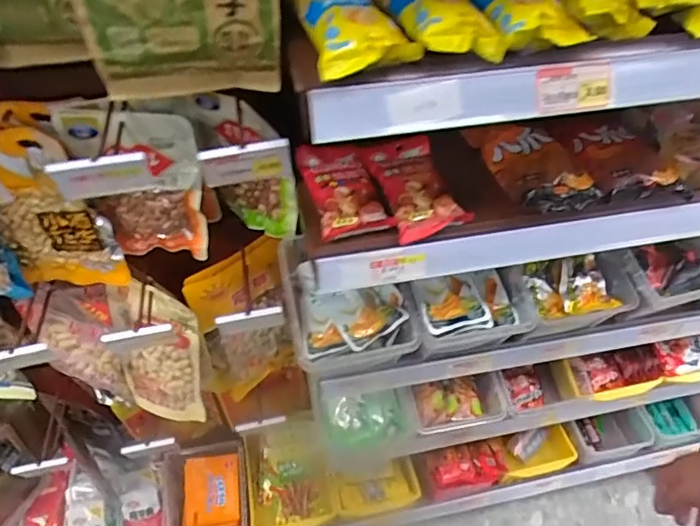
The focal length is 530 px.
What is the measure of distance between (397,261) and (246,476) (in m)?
0.78

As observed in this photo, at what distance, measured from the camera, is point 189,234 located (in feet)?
2.30

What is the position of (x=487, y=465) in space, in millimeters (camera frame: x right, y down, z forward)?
(284, 420, 1095)

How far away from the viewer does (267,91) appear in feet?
1.76

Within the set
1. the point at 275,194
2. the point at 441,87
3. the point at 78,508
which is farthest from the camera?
the point at 78,508

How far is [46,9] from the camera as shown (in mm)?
504

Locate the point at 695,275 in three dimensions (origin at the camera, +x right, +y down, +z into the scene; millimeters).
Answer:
(498, 18, 761)

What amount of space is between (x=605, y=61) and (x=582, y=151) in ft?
0.67

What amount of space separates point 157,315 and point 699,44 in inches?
28.00

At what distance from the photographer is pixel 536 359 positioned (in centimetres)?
84.2

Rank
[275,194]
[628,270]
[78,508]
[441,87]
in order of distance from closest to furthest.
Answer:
1. [441,87]
2. [275,194]
3. [628,270]
4. [78,508]

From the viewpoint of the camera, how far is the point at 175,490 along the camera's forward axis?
1.11m

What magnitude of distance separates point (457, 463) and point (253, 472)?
444 mm

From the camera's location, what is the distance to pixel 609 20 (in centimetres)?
46.5

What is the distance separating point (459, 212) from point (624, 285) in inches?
14.58

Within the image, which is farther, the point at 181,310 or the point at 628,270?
the point at 628,270

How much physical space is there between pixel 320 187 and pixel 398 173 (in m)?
0.10

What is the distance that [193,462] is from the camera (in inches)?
44.83

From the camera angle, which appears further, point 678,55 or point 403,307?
point 403,307

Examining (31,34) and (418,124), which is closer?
(418,124)

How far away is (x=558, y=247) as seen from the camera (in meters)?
0.63

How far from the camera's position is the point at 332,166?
2.136 feet

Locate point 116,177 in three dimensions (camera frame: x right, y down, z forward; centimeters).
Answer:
(-20.9, -7.7, 47.5)
